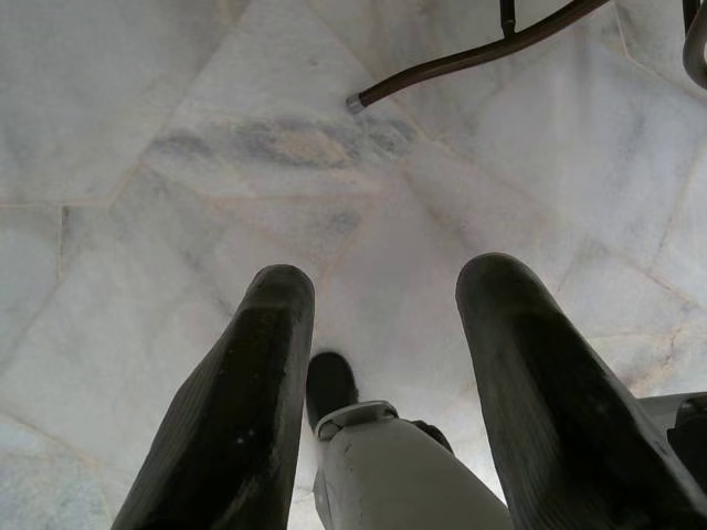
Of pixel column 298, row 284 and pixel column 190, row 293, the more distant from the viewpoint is pixel column 190, row 293.
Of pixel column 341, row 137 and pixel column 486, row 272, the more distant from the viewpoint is pixel column 341, row 137.
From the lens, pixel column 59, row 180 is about six hundred twenty-nine millimetres away.
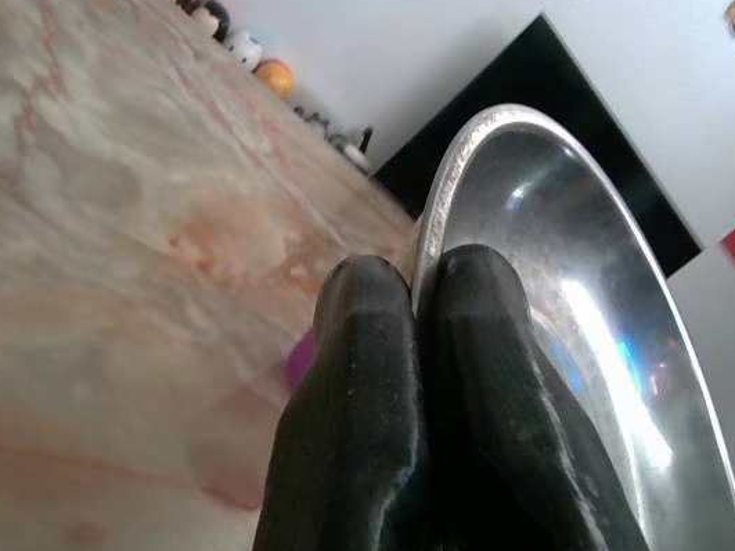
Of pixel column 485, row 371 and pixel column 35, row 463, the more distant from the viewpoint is pixel column 35, row 463.
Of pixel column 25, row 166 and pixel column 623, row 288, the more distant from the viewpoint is pixel column 25, row 166.
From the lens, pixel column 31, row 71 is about three hundred forty-six millimetres away.
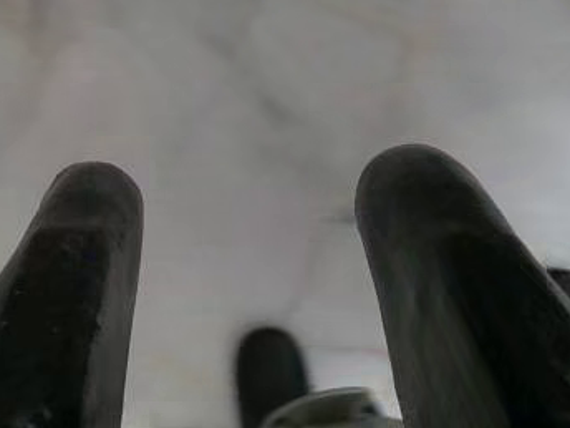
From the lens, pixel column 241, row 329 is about six hundred thirty-three millimetres away.
